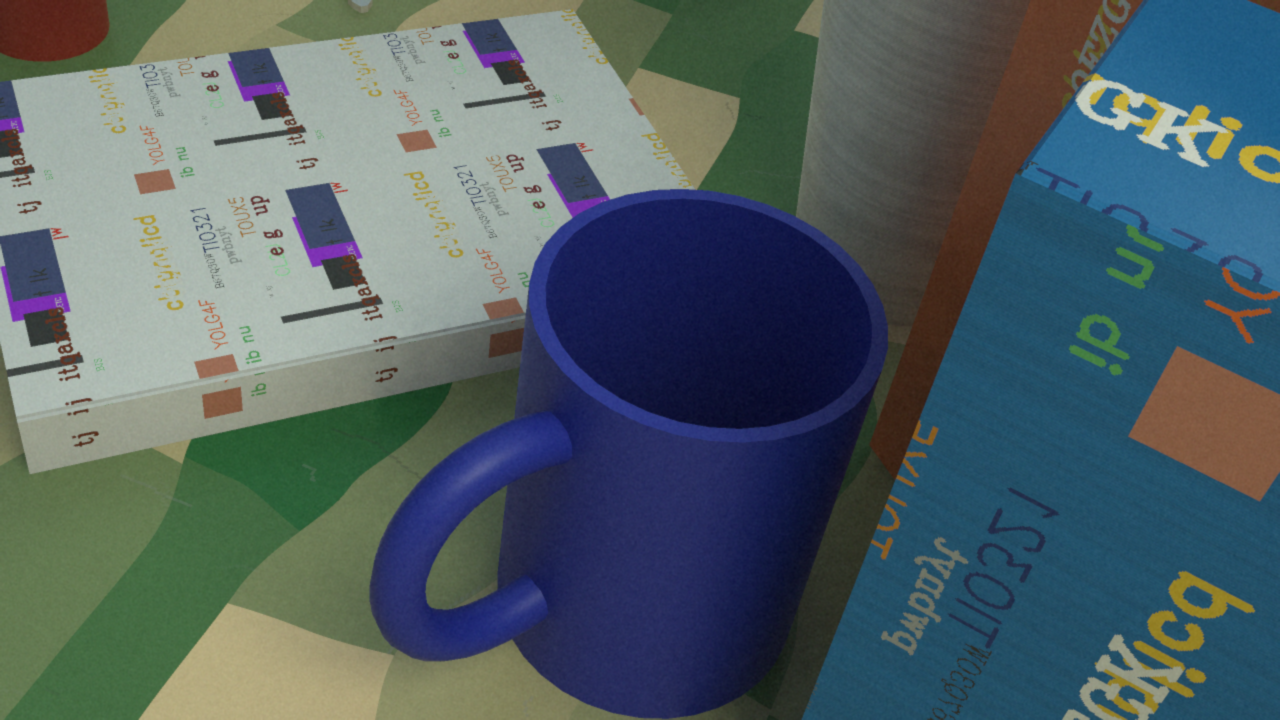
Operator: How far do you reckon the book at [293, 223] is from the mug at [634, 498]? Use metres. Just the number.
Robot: 0.153
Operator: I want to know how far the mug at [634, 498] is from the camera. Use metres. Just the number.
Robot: 0.265
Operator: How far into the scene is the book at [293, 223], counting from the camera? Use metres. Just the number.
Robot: 0.377
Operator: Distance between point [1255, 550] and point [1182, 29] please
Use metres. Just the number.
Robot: 0.070
